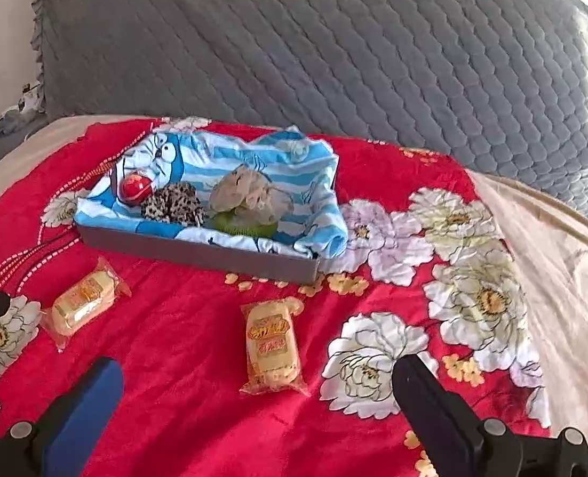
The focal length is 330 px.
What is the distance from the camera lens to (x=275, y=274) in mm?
336

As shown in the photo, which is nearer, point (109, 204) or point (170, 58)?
point (109, 204)

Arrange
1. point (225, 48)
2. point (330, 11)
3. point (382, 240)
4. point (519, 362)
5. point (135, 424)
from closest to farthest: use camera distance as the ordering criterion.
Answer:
point (135, 424) → point (519, 362) → point (382, 240) → point (330, 11) → point (225, 48)

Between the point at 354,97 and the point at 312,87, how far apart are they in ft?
0.29

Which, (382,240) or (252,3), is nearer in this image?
(382,240)

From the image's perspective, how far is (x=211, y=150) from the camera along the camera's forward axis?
0.49 m

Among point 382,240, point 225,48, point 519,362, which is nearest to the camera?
point 519,362

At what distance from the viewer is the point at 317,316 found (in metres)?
0.30

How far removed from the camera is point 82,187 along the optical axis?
43.4cm

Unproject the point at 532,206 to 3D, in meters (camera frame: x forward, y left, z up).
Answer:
(0.549, -0.499, 0.076)

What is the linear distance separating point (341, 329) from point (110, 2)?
33.28 inches

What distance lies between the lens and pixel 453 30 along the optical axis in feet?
1.74

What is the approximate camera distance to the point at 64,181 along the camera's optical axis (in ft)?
1.41

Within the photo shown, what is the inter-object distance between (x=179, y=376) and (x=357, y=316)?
0.548ft

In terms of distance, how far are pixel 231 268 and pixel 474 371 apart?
0.884 ft

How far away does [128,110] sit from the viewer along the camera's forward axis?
69.3 cm

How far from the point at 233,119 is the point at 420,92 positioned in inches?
16.42

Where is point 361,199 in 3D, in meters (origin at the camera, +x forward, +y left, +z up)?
(0.456, -0.096, 0.056)

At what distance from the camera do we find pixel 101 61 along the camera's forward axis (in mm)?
622

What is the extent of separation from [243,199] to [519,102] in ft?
2.25

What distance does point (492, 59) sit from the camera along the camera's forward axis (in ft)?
1.78

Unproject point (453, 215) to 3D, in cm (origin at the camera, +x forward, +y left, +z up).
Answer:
(43.5, -23.1, 3.7)

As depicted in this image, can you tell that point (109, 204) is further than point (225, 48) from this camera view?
No
